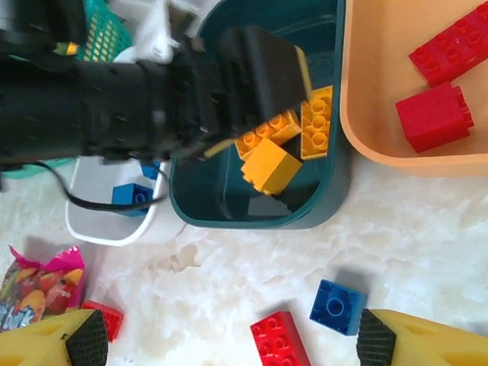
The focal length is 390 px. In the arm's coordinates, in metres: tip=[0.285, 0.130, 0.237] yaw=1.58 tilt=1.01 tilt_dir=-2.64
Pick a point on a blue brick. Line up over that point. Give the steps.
Blue brick: pixel (338, 305)
Where the gripper would land: (432, 335)
Gap right in the picture: about -0.057 m
Gap up in the picture: about 0.023 m
Picture right, in the arm's axes = (cos(yaw), sin(yaw)) = (cos(1.58), sin(1.58)) = (-0.009, 1.000)
Picture up, in the arm's axes = (-sin(yaw), cos(yaw)) = (-1.000, -0.009)
Move = gap right * picture right + gap up * picture up = -0.057 * (-0.009, 1.000) + 0.023 * (-1.000, -0.009) = (-0.022, -0.057) m
Goal = tip + move = (0.285, 0.130) + (-0.022, -0.057) = (0.263, 0.073) m
Distance to move = sqrt((-0.022)^2 + (-0.057)^2) = 0.061 m
Lined up to begin with (within 0.02 m)? 0.061 >= 0.02, so no
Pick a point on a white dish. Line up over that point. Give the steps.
White dish: pixel (114, 228)
Where the gripper would land: (432, 335)
Gap right in the picture: about -0.328 m
Gap up in the picture: about 0.128 m
Picture right, in the arm's axes = (cos(yaw), sin(yaw)) = (cos(1.58), sin(1.58)) = (-0.009, 1.000)
Picture up, in the arm's axes = (-sin(yaw), cos(yaw)) = (-1.000, -0.009)
Move = gap right * picture right + gap up * picture up = -0.328 * (-0.009, 1.000) + 0.128 * (-1.000, -0.009) = (-0.125, -0.329) m
Goal = tip + move = (0.285, 0.130) + (-0.125, -0.329) = (0.160, -0.199) m
Distance to move = sqrt((-0.125)^2 + (-0.329)^2) = 0.352 m
Lined up to begin with (within 0.02 m)? 0.352 >= 0.02, so no
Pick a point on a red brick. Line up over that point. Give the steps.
Red brick: pixel (282, 356)
Where the gripper would land: (432, 335)
Gap right in the picture: about -0.107 m
Gap up in the picture: about -0.013 m
Picture right, in the arm's axes = (cos(yaw), sin(yaw)) = (cos(1.58), sin(1.58)) = (-0.009, 1.000)
Picture up, in the arm's axes = (-sin(yaw), cos(yaw)) = (-1.000, -0.009)
Move = gap right * picture right + gap up * picture up = -0.107 * (-0.009, 1.000) + (-0.013) * (-1.000, -0.009) = (0.014, -0.107) m
Goal = tip + move = (0.285, 0.130) + (0.014, -0.107) = (0.299, 0.023) m
Distance to move = sqrt(0.014^2 + (-0.107)^2) = 0.108 m
Lined up to begin with (within 0.02 m)? 0.108 >= 0.02, so no
